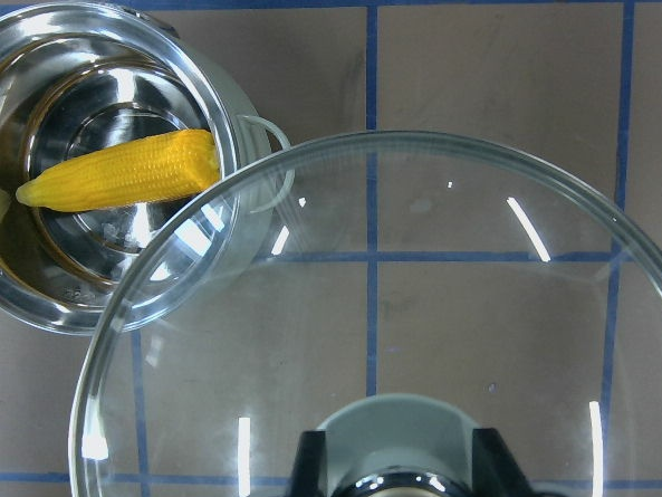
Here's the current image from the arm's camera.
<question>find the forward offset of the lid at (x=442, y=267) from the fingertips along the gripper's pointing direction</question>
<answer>35.0 cm.</answer>
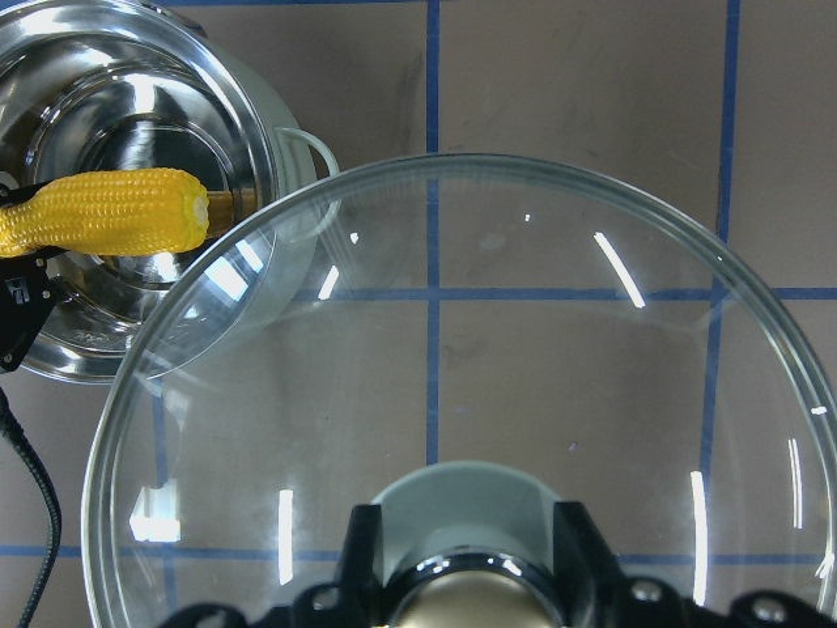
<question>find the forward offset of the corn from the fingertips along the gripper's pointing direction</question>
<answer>20.1 cm.</answer>
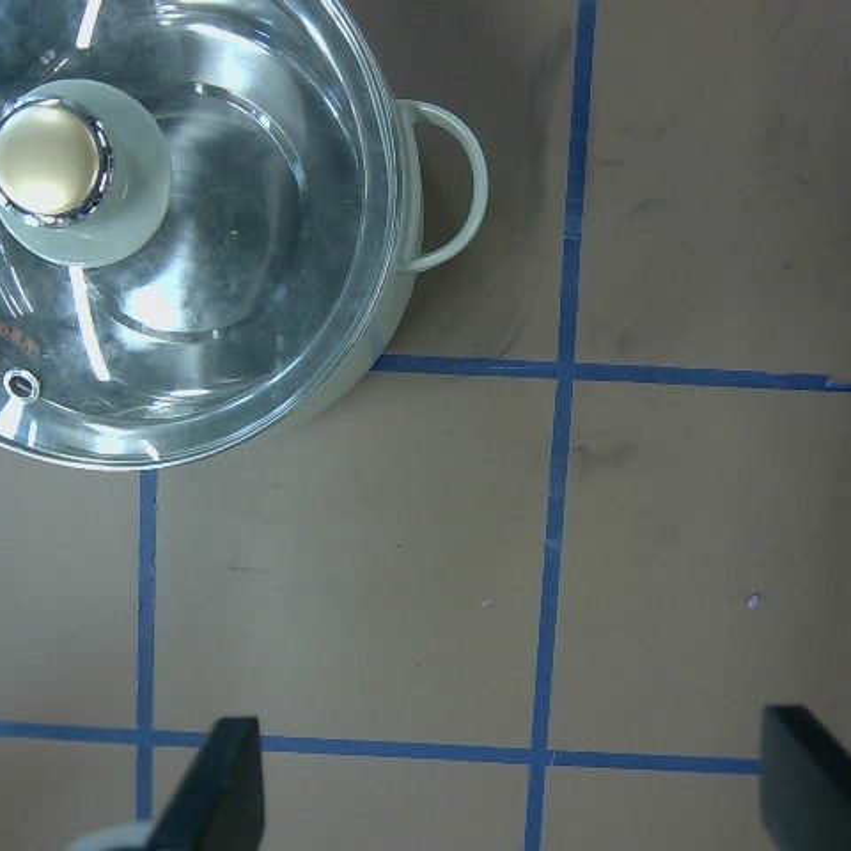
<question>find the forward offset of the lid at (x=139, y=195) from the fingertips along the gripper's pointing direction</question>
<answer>15.2 cm.</answer>
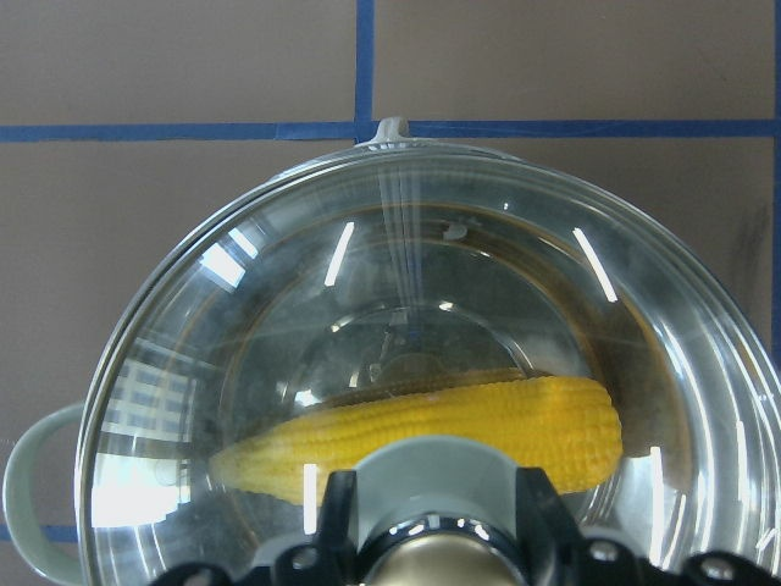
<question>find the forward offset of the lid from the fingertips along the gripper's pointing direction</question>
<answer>11.1 cm.</answer>
